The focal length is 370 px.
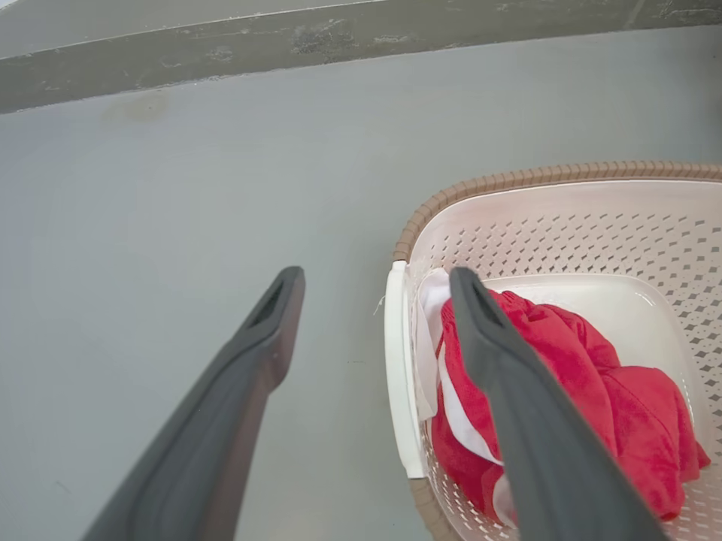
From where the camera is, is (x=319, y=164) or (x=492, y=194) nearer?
(x=492, y=194)

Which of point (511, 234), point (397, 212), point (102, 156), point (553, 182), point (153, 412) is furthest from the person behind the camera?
point (102, 156)

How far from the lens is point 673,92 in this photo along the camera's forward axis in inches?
17.14

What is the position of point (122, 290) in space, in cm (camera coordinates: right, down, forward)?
(-24.6, 2.0, 37.7)

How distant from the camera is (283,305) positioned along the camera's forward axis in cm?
9.2

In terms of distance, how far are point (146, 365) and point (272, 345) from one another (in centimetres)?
32.8

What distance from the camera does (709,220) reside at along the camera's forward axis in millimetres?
252

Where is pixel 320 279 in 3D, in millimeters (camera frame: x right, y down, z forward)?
(-41, 8, 369)

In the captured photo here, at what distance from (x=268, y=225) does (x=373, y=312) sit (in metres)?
0.149

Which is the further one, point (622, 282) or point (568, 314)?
point (622, 282)

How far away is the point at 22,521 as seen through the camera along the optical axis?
0.984 feet

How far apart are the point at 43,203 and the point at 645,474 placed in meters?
0.614

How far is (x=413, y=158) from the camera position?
41.8 centimetres

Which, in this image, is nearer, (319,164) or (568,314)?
(568,314)

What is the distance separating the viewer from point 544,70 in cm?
45.9

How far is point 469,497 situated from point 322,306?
0.651 ft

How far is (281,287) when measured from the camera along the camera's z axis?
99 mm

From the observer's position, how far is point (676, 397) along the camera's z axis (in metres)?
0.222

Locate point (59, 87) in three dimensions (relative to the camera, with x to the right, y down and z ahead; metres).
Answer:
(-0.402, -0.244, 0.468)

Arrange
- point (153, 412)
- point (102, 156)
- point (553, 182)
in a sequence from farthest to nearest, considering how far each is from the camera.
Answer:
1. point (102, 156)
2. point (153, 412)
3. point (553, 182)

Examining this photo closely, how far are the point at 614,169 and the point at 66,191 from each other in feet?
1.817

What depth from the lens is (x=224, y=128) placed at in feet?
1.485

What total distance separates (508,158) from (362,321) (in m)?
0.249
